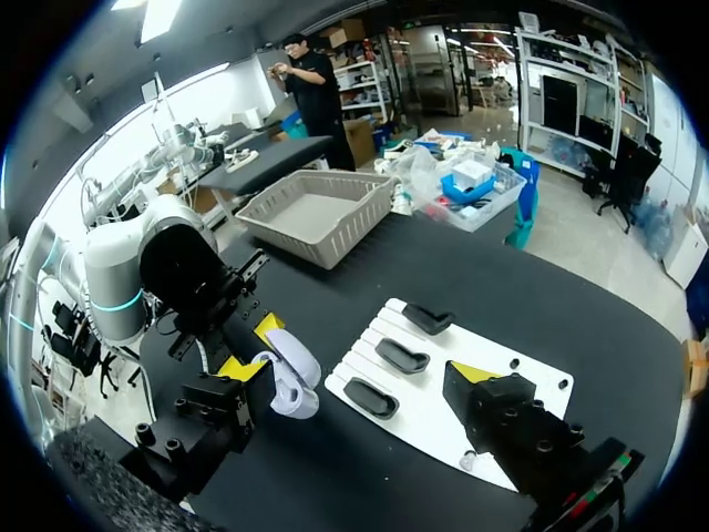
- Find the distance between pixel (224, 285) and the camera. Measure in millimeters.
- 179 mm
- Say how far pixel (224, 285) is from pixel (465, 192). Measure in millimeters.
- 692 mm
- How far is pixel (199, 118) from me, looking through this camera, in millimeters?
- 2582 mm
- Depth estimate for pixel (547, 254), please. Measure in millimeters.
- 1219 mm
